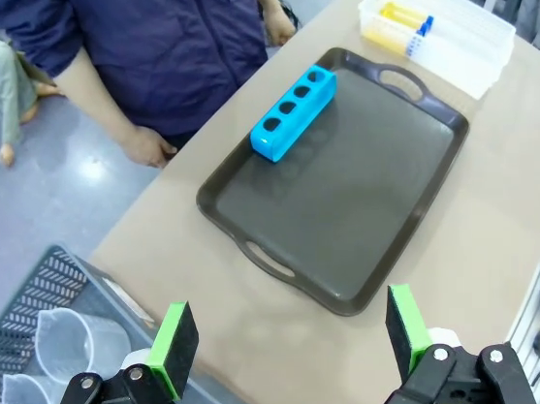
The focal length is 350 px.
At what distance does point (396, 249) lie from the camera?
461 mm

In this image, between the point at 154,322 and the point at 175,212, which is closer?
the point at 154,322

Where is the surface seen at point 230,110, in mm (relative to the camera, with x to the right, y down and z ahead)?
(-68, -158, 593)

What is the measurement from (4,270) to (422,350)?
2.068 m

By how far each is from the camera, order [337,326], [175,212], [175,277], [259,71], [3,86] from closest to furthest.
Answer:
[337,326]
[175,277]
[175,212]
[259,71]
[3,86]

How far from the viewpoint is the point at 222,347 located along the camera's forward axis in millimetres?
451

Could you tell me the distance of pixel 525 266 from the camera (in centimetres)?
45.0

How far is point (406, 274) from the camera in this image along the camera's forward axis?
0.467 m

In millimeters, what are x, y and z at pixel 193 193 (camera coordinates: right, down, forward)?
(-119, -14, 541)

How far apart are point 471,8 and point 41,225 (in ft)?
6.511

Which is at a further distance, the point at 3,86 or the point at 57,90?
the point at 57,90

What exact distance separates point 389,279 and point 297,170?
0.698 feet

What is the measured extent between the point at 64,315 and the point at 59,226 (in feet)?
4.701

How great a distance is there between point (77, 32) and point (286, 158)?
0.403m

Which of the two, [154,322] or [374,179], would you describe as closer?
[154,322]

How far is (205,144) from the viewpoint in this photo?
22.48 inches

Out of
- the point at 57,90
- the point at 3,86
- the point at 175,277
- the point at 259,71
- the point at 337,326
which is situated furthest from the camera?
the point at 57,90

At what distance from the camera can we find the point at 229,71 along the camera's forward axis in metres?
0.657

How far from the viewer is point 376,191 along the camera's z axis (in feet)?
1.681

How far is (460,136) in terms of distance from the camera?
0.518m

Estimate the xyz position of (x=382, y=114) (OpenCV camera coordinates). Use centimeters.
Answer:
(19.0, -14.7, 56.3)

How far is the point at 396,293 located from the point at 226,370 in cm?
39.0

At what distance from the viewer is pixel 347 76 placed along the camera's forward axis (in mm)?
601
